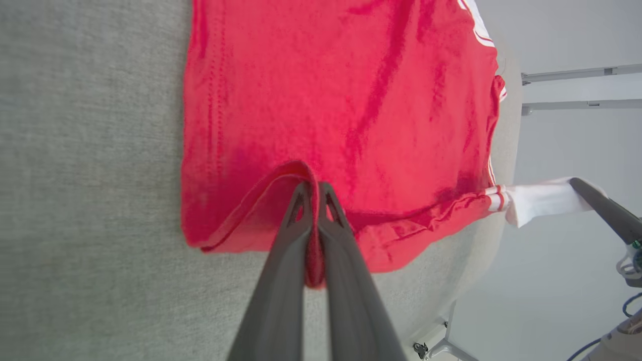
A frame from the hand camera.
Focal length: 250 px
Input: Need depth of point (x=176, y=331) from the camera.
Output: 0.131 m.
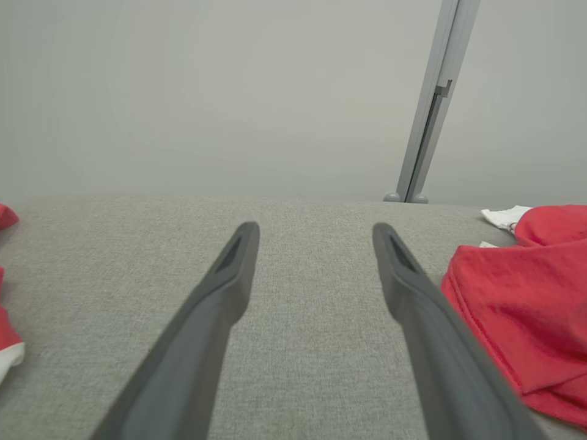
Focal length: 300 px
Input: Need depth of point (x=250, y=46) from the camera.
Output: 0.560 m.
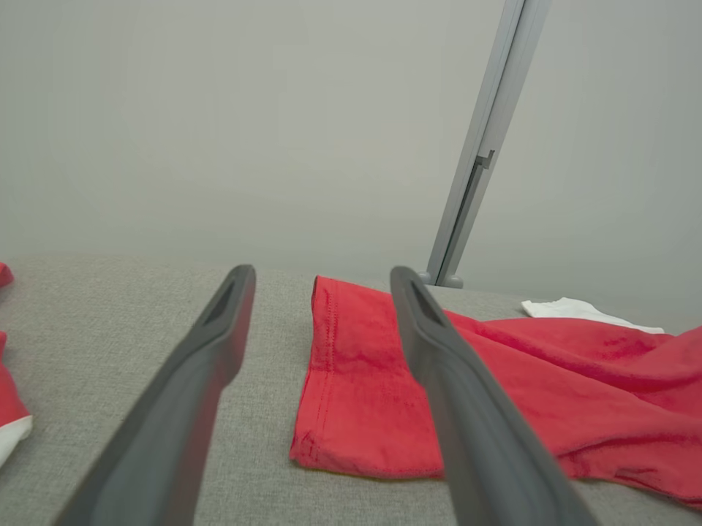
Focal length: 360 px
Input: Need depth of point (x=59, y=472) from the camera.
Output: 0.182 m.
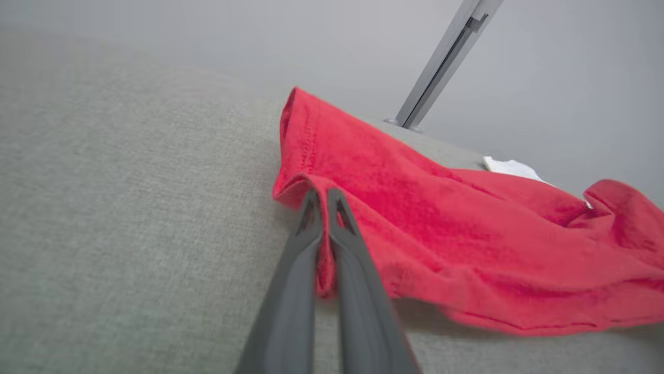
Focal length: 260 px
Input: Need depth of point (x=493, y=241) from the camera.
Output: 0.161 m.
